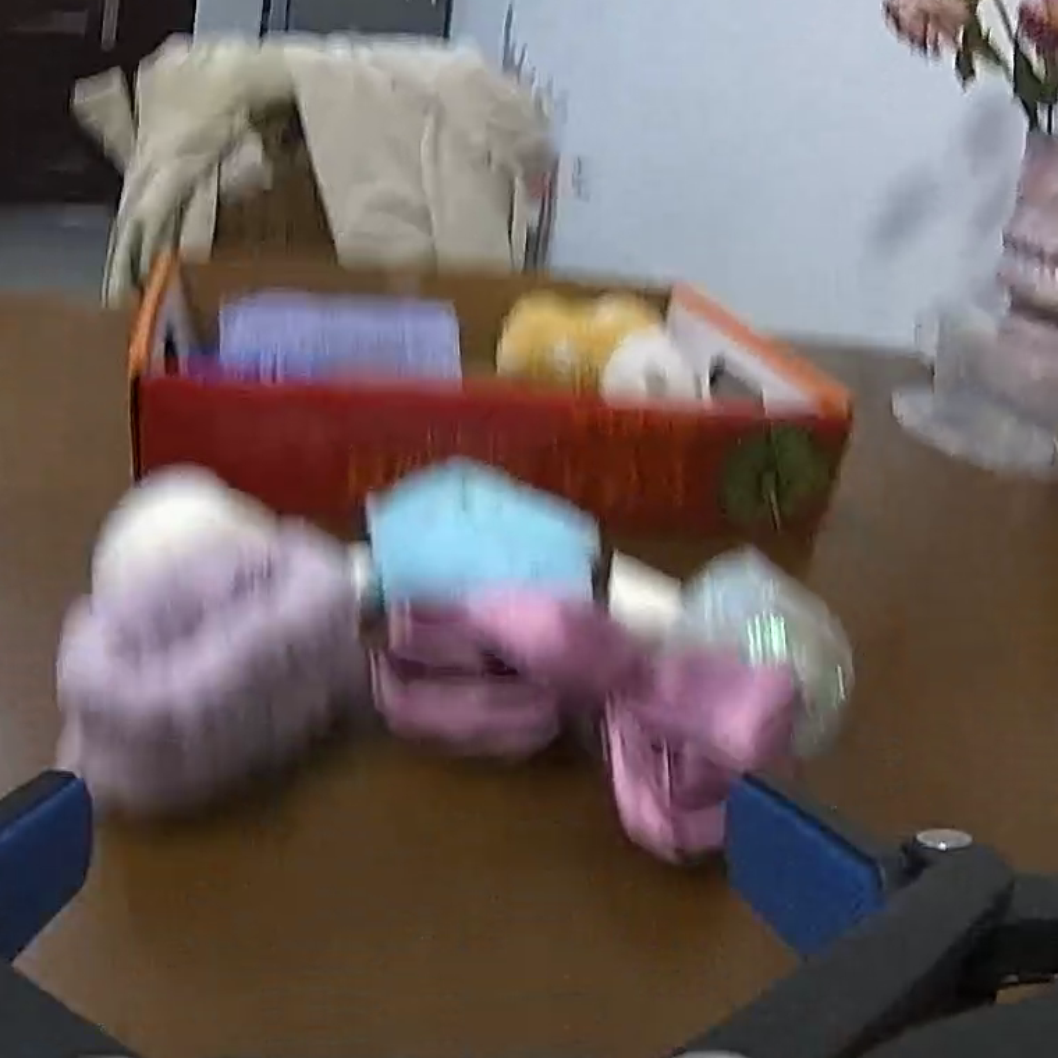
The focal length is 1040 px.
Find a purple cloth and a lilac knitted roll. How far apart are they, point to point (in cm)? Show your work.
Purple cloth: pixel (343, 334), depth ≈ 56.7 cm
Lilac knitted roll: pixel (196, 671), depth ≈ 25.7 cm
Offset across the image ≈ 14.3 cm
Depth offset = 56.7 - 25.7 = 31.0 cm
Straight-line distance = √(offset across the image² + depth offset²) = √(14.3² + 31.0²) = 34.1 cm
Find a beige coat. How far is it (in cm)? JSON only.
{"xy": [364, 153], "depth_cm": 120.3}
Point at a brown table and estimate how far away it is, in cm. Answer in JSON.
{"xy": [976, 657], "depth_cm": 40.2}
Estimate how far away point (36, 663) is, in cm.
33.3
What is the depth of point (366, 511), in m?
0.43
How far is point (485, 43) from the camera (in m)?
2.58
